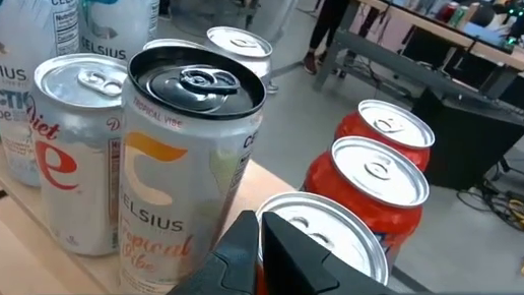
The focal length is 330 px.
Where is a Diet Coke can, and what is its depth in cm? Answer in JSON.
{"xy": [73, 154], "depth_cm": 16.3}
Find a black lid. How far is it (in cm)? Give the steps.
Location: (165, 87)
Opposite edges: (129, 71), (265, 95)
Apparent span = √((265 - 129)² + (95 - 71)²) = 138 px
True span ≈ 5.2 cm
Distance = focal length × true span / apparent span = 330 × 5.2 / 138 = 12.4 cm
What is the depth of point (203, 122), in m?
0.112
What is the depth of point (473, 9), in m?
2.115
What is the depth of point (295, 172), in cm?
196.2
